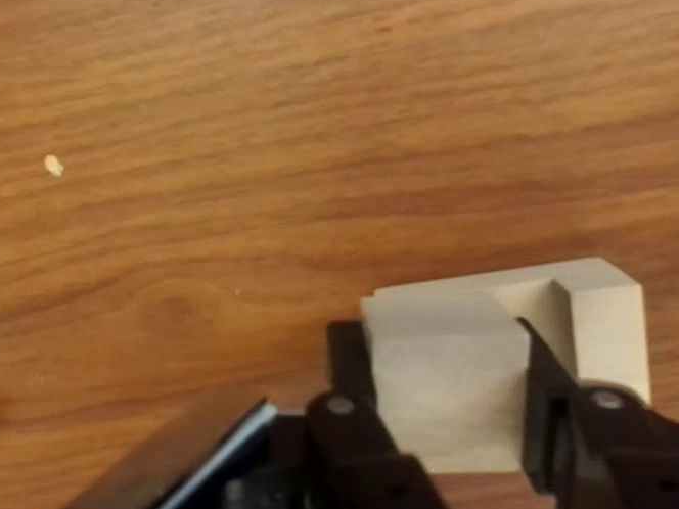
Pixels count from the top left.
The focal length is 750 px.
The depth of pixel x=312, y=55 minus the depth of the L-shaped wooden block at pixel x=610, y=334 comes out to 0.024 m.
The depth at pixel x=192, y=342 is 0.201 m.
From where the picture was taken, pixel x=417, y=477 is about 0.099 m away.
The distance from pixel x=255, y=374 to the L-shaped wooden block at pixel x=610, y=334 is 0.091 m.
The distance from pixel x=101, y=328 to pixel x=417, y=477 is 0.128 m.
